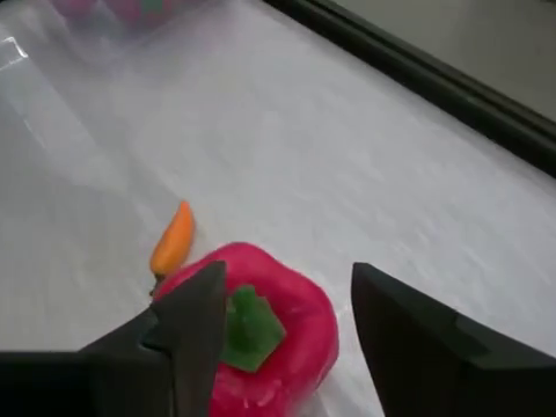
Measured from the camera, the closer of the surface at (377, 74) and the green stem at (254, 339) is the green stem at (254, 339).
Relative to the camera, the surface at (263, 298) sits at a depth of 14 cm.
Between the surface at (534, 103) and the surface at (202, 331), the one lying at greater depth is the surface at (534, 103).
